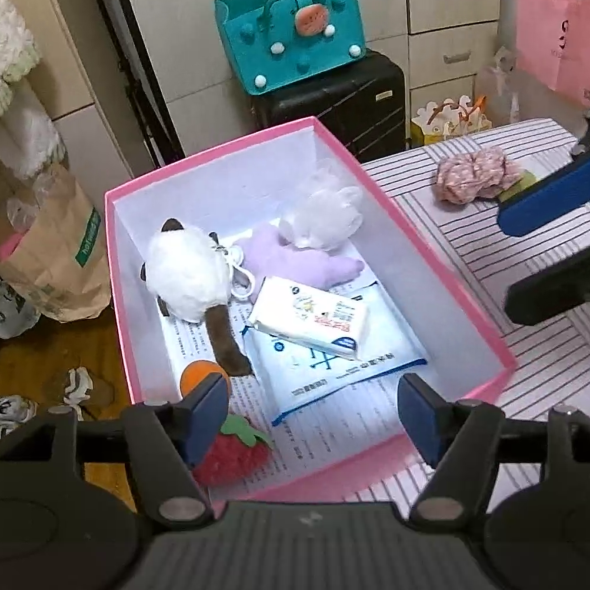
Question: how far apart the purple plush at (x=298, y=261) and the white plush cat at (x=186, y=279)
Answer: approx. 0.10 metres

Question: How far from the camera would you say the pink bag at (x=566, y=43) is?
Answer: approx. 0.84 metres

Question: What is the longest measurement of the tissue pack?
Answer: approx. 0.09 metres

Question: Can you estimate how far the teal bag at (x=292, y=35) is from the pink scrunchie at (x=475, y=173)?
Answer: approx. 0.61 metres

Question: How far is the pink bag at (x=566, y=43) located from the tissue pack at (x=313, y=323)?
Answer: approx. 1.02 metres

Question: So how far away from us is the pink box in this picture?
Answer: approx. 0.27 metres

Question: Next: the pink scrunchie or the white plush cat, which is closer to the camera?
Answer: the white plush cat

